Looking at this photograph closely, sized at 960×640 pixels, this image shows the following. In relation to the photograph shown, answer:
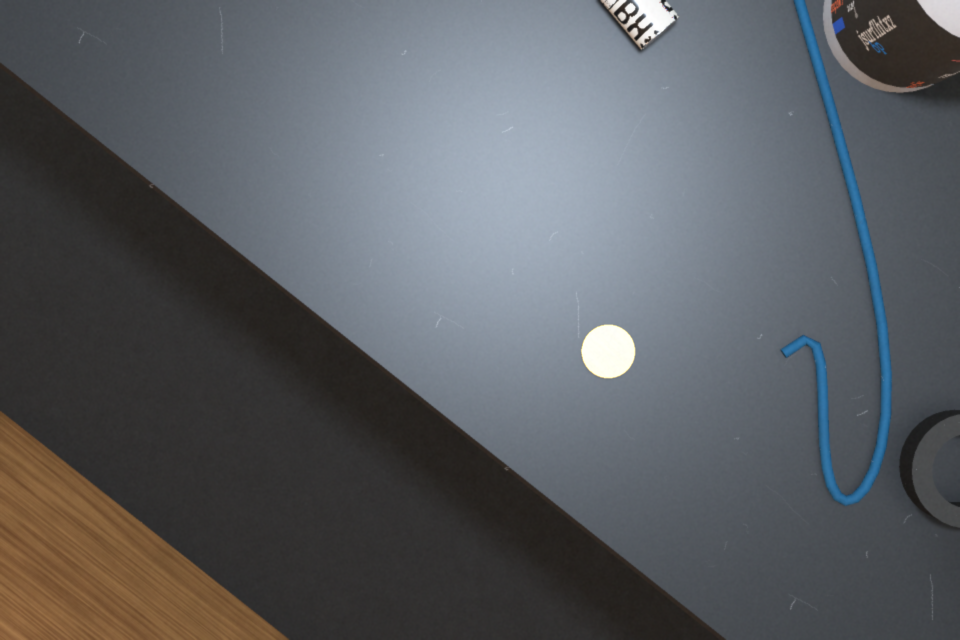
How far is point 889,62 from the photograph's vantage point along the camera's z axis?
59.1 cm

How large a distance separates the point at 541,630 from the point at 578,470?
0.753 m

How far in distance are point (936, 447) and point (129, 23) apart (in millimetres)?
392

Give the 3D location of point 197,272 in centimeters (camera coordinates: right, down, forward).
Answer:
(-26.1, -4.4, 135.6)

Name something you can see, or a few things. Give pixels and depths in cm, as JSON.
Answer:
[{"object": "coin", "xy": [608, 351], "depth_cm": 64.0}]

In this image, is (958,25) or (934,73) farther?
(934,73)

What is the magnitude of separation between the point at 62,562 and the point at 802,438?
683 millimetres

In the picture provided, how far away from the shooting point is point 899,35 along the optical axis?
21.89 inches

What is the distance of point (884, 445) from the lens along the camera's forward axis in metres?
0.639

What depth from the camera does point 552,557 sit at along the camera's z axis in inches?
53.60

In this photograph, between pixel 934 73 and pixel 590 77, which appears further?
pixel 590 77

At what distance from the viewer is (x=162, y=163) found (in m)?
0.641

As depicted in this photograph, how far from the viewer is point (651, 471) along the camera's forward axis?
2.111 ft

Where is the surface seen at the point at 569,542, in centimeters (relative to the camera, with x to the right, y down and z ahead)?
(8.3, 20.6, 136.1)

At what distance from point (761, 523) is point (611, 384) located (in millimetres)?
90

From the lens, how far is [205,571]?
1.362 metres

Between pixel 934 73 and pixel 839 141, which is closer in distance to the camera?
pixel 934 73

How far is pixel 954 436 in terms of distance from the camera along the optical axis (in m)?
0.624
